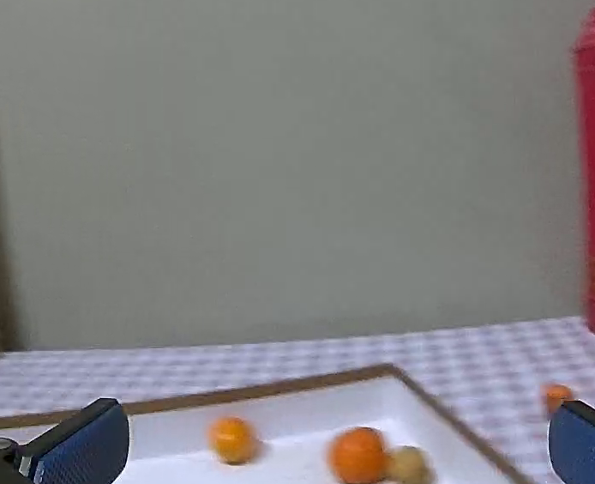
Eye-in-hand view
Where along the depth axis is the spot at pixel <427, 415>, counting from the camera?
The spot at pixel <427, 415> appears at a camera distance of 413 mm.

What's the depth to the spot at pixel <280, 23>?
The spot at pixel <280, 23> appears at a camera distance of 700 mm.

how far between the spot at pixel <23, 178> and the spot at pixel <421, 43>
A straight line from the spot at pixel <23, 178> to the spot at pixel <421, 43> would be 516 mm long.

